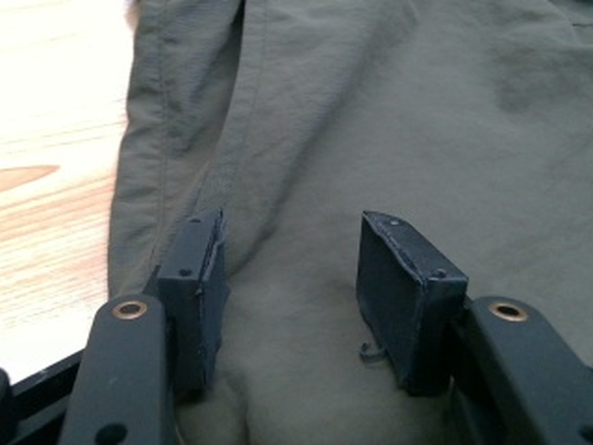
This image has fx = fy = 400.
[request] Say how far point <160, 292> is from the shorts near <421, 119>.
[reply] distance from point <160, 292> to the shorts near <421, 119> is roughly 4.4 in
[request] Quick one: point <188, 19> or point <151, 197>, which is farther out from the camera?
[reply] Seen from the camera, of point <151, 197> and point <188, 19> the further one is point <188, 19>.
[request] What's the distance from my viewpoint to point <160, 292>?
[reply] Judging by eye, point <160, 292> is 2.7 in from the camera.
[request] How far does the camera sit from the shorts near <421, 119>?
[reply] The camera sees the shorts near <421, 119> at a depth of 5.7 in.
